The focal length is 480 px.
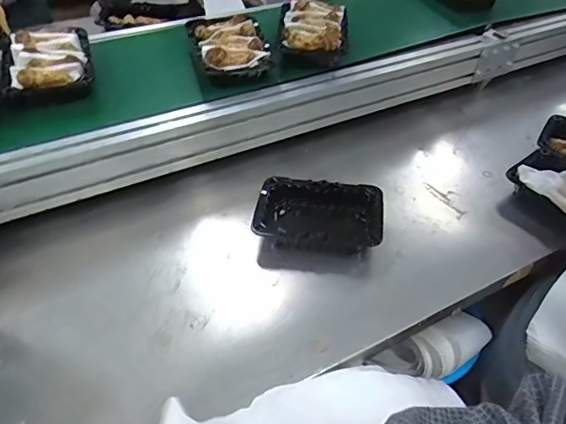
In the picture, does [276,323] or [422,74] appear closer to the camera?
[276,323]

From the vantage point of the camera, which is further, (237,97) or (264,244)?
(237,97)

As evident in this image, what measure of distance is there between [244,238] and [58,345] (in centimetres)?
28.0

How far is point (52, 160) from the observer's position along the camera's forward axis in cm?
70.0

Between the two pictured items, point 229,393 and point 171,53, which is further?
point 171,53

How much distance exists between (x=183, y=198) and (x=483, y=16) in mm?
771

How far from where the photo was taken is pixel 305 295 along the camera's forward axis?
0.65 meters

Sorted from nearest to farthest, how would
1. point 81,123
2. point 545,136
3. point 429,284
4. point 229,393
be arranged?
point 229,393
point 429,284
point 81,123
point 545,136

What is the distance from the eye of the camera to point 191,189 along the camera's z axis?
0.80 meters

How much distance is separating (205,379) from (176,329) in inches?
3.18

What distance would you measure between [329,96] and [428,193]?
0.25m

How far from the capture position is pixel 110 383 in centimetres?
57.7

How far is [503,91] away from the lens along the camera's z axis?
3.532ft

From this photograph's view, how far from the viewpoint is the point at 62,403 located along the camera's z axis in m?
0.55

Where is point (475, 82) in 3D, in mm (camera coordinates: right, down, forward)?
(422, -283, 1013)

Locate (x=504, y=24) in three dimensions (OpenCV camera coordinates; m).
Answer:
(0.489, -0.414, 1.017)

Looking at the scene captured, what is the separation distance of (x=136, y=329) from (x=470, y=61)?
2.710 ft

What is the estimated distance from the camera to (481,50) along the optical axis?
38.21 inches

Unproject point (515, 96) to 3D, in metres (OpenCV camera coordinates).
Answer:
(0.561, -0.280, 1.111)

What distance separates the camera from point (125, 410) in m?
0.55

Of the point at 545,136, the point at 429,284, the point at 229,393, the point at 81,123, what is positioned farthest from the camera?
the point at 545,136

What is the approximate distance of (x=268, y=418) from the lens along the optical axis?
51.4cm

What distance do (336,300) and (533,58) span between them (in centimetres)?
82.9
